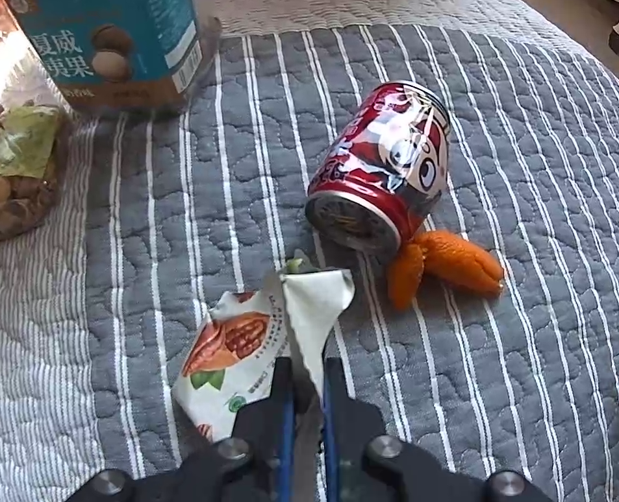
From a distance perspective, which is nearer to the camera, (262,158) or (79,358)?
(79,358)

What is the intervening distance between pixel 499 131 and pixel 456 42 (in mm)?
82

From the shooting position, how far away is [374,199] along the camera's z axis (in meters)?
0.162

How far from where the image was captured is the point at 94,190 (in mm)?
204

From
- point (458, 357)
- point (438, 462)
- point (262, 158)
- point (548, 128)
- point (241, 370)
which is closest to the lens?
point (438, 462)

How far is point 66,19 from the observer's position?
14.2cm

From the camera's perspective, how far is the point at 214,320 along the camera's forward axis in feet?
0.480

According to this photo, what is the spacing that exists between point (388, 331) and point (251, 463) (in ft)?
0.420

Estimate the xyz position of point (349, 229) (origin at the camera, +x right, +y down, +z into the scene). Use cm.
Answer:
(1.8, -1.0, 18.6)

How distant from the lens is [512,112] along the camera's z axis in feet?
0.830

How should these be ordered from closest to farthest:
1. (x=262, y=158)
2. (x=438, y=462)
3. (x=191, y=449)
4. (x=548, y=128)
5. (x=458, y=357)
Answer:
(x=438, y=462), (x=191, y=449), (x=458, y=357), (x=262, y=158), (x=548, y=128)

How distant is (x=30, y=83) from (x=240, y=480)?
0.303 meters

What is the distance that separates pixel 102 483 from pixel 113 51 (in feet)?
0.626

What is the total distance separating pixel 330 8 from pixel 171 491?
0.316 m

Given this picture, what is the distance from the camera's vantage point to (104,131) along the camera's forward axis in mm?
219

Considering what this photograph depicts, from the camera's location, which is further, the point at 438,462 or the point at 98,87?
the point at 98,87

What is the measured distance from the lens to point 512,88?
0.259 meters

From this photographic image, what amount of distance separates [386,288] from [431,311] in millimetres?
27

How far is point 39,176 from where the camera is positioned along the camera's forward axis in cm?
18.0

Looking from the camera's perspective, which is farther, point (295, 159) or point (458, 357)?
point (295, 159)

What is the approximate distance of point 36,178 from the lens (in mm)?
179

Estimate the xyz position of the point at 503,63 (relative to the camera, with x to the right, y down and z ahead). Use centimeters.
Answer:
(15.2, -15.1, 26.5)

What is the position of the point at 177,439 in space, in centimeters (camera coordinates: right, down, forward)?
(-6.1, 8.6, 16.2)
